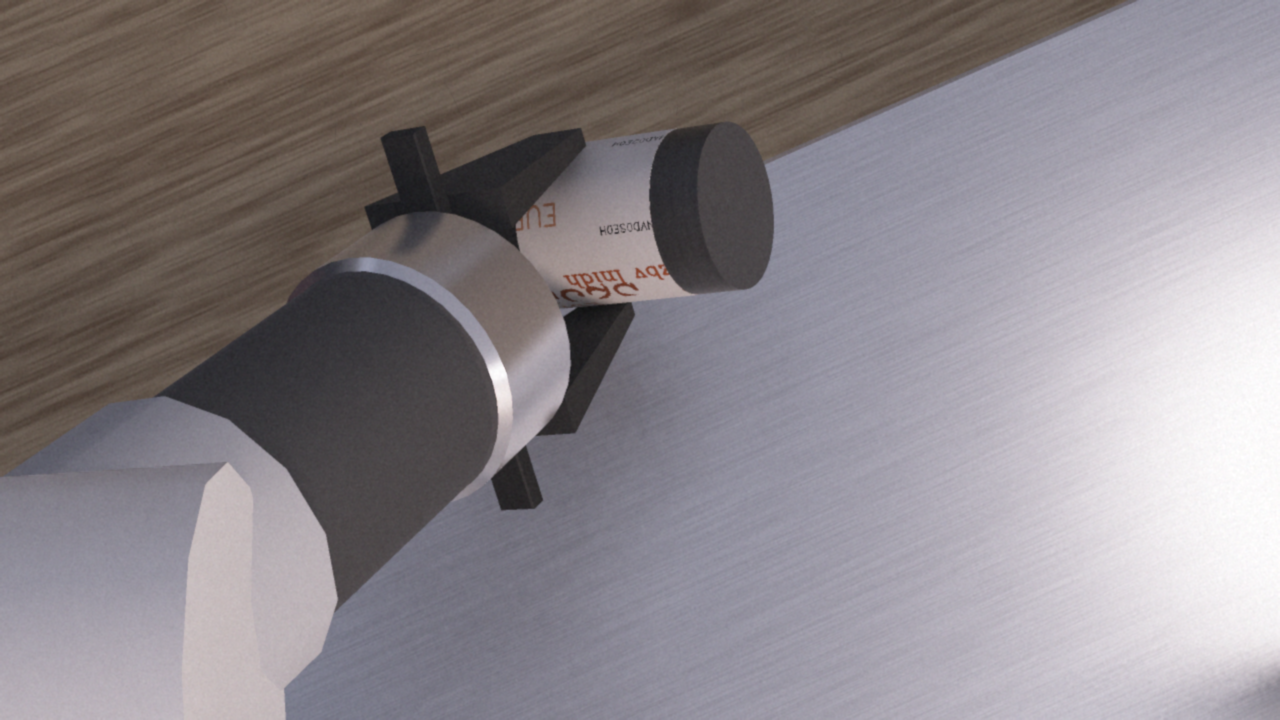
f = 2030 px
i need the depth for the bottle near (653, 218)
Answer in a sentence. I'd estimate 55.6 cm.
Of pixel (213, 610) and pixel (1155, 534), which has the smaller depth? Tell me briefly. Pixel (213, 610), by the look of it.
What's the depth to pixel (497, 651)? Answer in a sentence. It's about 80.7 cm away.
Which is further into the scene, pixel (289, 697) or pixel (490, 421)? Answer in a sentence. Pixel (289, 697) sits farther back.
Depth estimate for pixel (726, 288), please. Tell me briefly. About 56.6 cm.
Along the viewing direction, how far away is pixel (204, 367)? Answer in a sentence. It's about 45.1 cm away.
